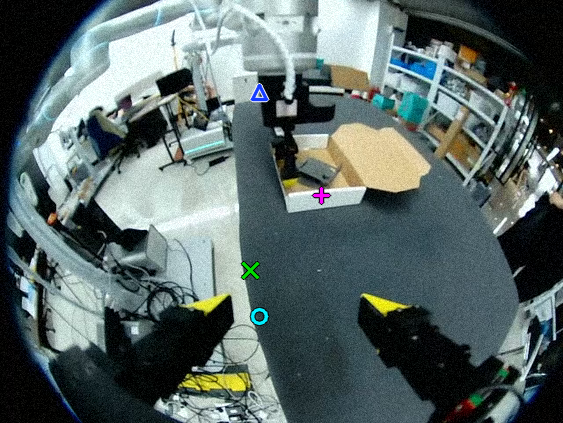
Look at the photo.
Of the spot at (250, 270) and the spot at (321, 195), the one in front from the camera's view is the spot at (250, 270).
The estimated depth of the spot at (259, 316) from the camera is 224mm.
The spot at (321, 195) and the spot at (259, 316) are 211mm apart.
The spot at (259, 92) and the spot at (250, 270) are 250mm apart.
